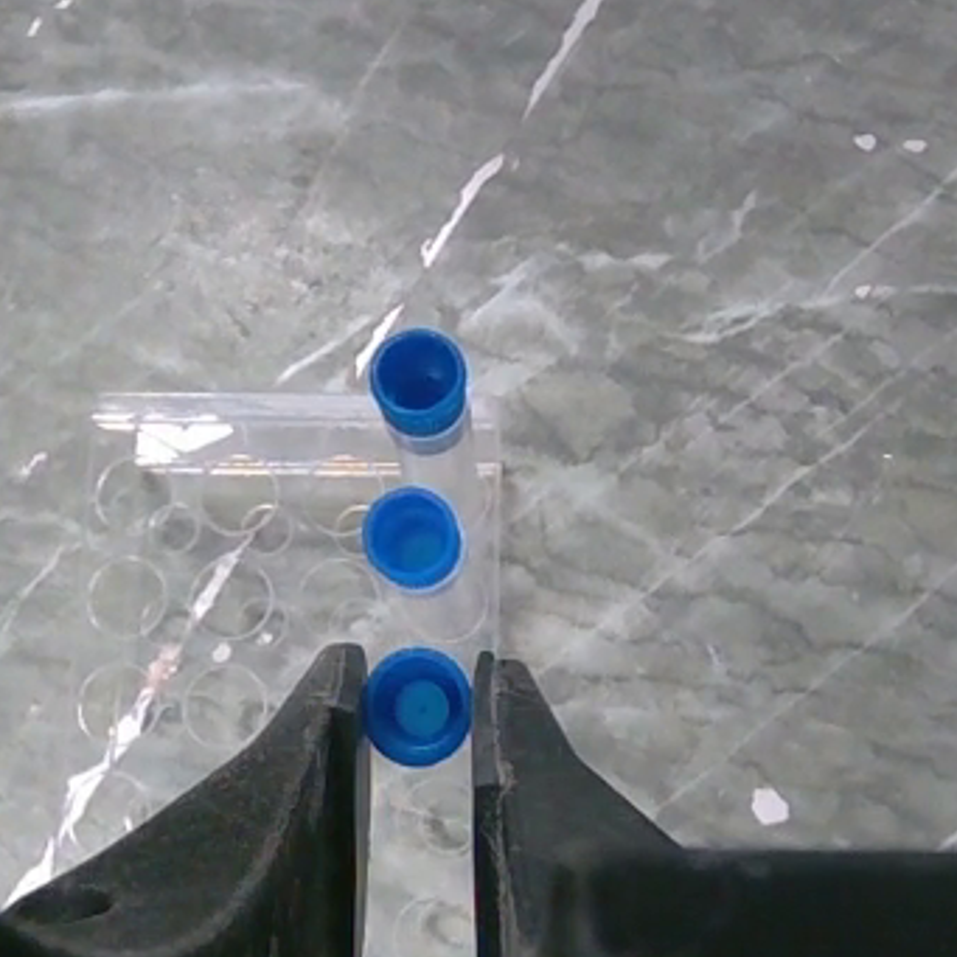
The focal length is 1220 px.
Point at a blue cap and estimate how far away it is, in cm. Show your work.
Position in the image: (419, 697)
Opposite edges: (416, 649), (416, 767)
Size in pixels = 767 - 649 = 118 px
Real size ≈ 1.3 cm
Depth = focal length × real size / size in pixels = 1220 × 1.3 / 118 = 13.4 cm
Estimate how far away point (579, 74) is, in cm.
27.3
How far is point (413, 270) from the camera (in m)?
0.264
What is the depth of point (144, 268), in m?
0.266
